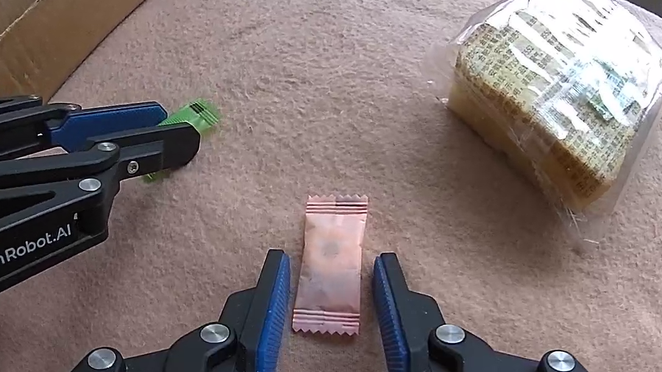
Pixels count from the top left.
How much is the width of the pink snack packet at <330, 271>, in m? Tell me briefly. Something like 0.020 metres.
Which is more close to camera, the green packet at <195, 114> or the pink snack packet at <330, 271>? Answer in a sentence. The pink snack packet sits closer.
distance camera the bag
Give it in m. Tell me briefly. 0.115 metres, roughly.
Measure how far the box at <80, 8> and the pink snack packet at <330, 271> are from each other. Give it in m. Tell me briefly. Around 0.223 metres.
